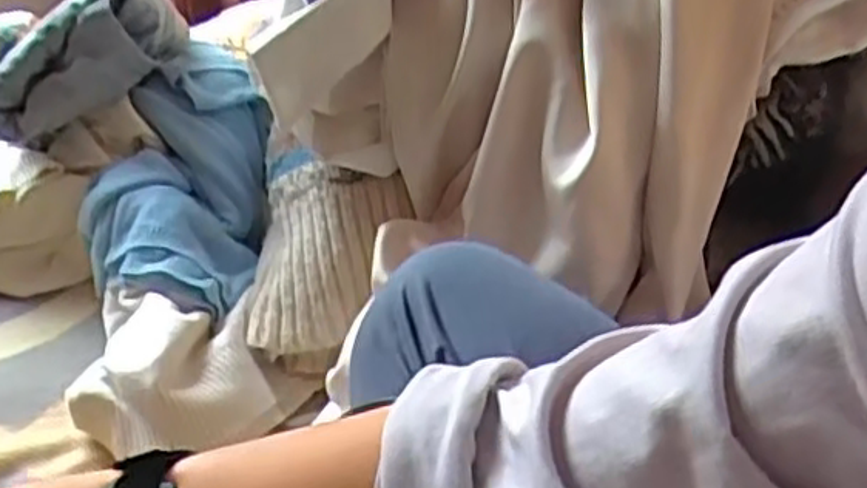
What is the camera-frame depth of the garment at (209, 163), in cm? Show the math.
Edge pixels: (217, 46), (100, 293)
Physical size across the view ≈ 21.4 cm
Size in the image = √((217 - 100)² + (293 - 46)²) = 273 px
Focal length ≈ 970 px
Distance = focal length · physical size / size in the image = 970 · 21.4 / 273 = 76.0 cm
